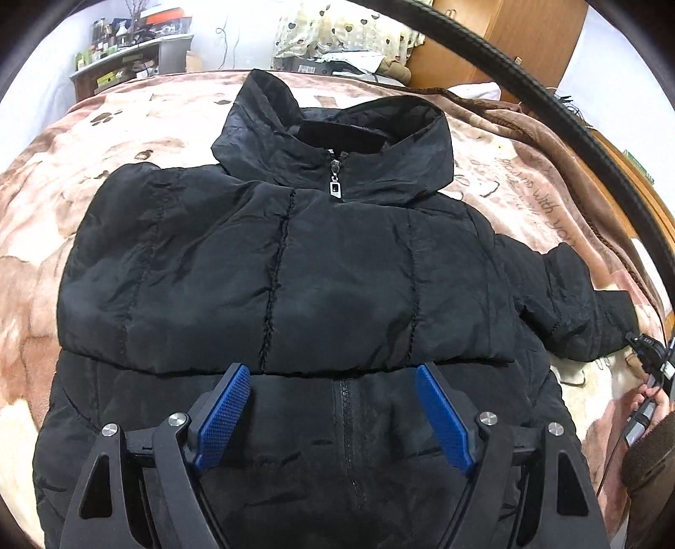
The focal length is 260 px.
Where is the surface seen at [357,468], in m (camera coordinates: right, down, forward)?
(0.013, 0.099, 0.124)

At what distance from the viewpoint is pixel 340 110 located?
290 millimetres

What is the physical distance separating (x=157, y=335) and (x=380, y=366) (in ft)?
0.464

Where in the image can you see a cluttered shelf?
(126,46)

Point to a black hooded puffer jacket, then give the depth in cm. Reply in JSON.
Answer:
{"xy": [295, 262], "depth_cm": 16.6}

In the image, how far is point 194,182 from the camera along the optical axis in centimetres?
15.6

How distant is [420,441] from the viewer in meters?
0.137

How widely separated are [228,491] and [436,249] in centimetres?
24.0

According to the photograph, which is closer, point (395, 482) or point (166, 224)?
point (395, 482)

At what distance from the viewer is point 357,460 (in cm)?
12.7

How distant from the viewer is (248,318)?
0.147 meters

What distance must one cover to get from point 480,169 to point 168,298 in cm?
62.6

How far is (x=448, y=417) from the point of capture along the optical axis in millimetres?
78

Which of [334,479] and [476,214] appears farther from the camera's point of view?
[476,214]

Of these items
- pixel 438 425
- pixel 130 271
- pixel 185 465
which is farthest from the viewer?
pixel 130 271

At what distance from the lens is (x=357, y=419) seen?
14.1 cm

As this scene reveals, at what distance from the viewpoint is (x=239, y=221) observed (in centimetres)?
16.4

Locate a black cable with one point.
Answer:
[527,85]

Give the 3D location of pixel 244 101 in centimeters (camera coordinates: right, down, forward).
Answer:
(-11.4, -24.4, 24.7)

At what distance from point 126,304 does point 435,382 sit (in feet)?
0.618
